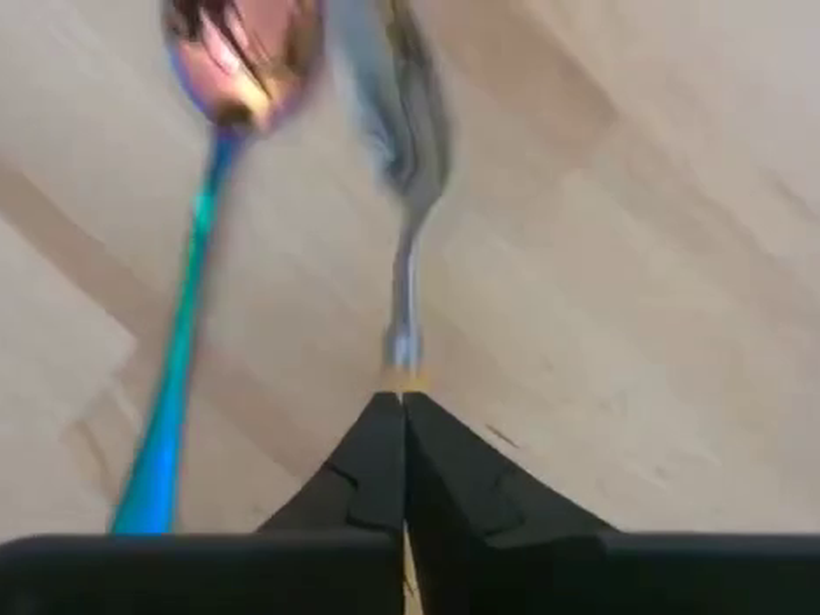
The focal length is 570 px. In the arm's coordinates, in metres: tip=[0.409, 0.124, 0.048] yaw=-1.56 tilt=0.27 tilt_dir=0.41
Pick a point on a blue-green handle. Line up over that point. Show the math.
Blue-green handle: pixel (144, 510)
Spot straight below the gripper: (410, 359)
Error right in the picture ≈ -0.081 m
Error up in the picture ≈ -0.049 m
Picture right, in the arm's axes = (cos(yaw), sin(yaw)) = (cos(-1.56), sin(-1.56)) = (0.011, -1.000)
Picture up, in the arm's axes = (-sin(yaw), cos(yaw)) = (1.000, 0.011)
Move = error right × picture right + error up × picture up = -0.081 × (0.011, -1.000) + (-0.049) × (1.000, 0.011) = (-0.050, 0.080) m
Target = tip + move = (0.409, 0.124) + (-0.050, 0.080) = (0.359, 0.204) m
Length of the move = √((-0.050)² + 0.080²) = 0.094 m
Lined up already (within 0.02 m)? 0.094 ≥ 0.02, so no
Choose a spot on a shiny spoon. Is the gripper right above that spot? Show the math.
Shiny spoon: pixel (242, 42)
Spot straight below the gripper: (410, 359)
Error right in the picture ≈ -0.042 m
Error up in the picture ≈ 0.083 m
Picture right, in the arm's axes = (cos(yaw), sin(yaw)) = (cos(-1.56), sin(-1.56)) = (0.011, -1.000)
Picture up, in the arm's axes = (-sin(yaw), cos(yaw)) = (1.000, 0.011)
Move = error right × picture right + error up × picture up = -0.042 × (0.011, -1.000) + 0.083 × (1.000, 0.011) = (0.083, 0.043) m
Target = tip + move = (0.409, 0.124) + (0.083, 0.043) = (0.492, 0.167) m
Length of the move = √(0.083² + 0.043²) = 0.093 m
Lined up (within 0.02 m)? 0.093 ≥ 0.02, so no
